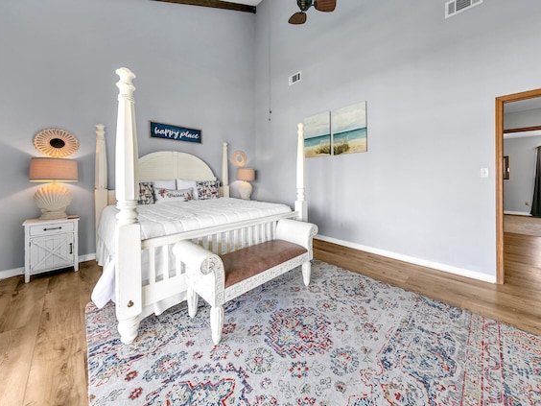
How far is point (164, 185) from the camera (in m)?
3.558
